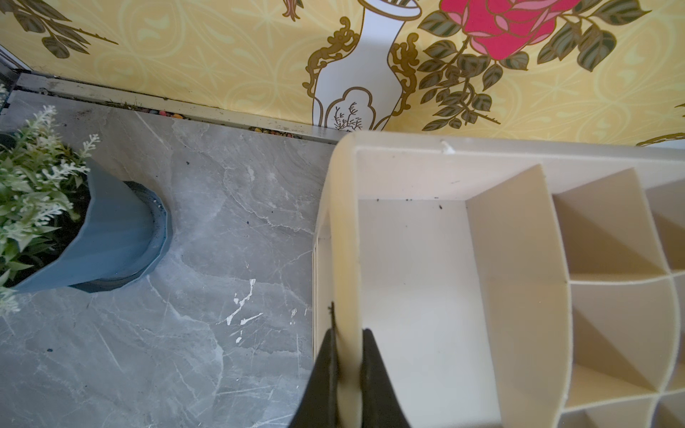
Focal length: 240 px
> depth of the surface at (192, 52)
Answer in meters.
Around 0.304 meters
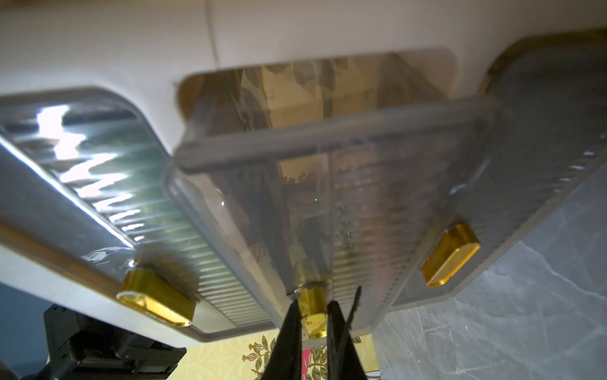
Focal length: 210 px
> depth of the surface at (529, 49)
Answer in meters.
Around 0.048 meters
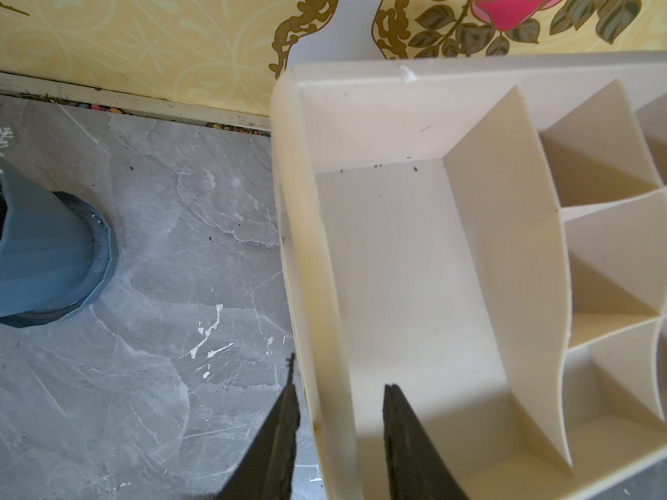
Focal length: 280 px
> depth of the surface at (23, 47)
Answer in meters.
Around 0.312 meters
